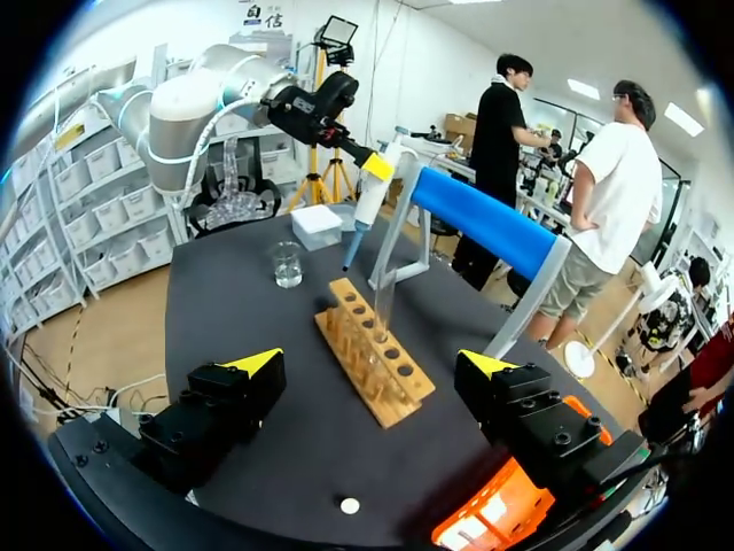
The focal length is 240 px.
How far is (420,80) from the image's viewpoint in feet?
7.512

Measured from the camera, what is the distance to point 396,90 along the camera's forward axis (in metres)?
2.240

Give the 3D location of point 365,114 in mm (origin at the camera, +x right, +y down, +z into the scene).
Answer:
(-69, -1665, 2242)

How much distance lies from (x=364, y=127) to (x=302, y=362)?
259.3 centimetres

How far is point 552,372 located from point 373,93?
2776 mm

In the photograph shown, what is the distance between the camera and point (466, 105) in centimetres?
284.8

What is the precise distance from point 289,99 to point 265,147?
6.171 ft

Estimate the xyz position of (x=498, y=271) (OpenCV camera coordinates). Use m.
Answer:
(1.128, 0.028, 1.953)

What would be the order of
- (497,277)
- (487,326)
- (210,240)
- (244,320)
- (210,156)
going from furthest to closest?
(497,277) > (210,156) > (210,240) > (487,326) > (244,320)

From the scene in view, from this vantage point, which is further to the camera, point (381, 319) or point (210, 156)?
point (210, 156)

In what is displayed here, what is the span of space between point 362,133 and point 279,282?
7.906 ft

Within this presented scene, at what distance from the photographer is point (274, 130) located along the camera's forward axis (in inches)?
58.05

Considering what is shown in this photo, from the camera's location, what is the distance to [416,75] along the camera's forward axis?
2.221 m

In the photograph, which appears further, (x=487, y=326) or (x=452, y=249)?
(x=452, y=249)

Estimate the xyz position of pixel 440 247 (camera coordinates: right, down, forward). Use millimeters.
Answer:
(634, -192, 2154)

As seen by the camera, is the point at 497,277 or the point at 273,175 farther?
the point at 497,277

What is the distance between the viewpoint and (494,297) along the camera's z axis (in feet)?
5.549

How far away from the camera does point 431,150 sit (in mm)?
2060

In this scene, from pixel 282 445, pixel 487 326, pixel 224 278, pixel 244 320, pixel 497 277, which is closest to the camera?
pixel 282 445

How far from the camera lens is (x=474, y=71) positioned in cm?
251.8

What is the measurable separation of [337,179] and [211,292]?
180.0cm

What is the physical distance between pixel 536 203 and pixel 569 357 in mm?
1119

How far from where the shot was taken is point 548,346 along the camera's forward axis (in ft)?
3.560
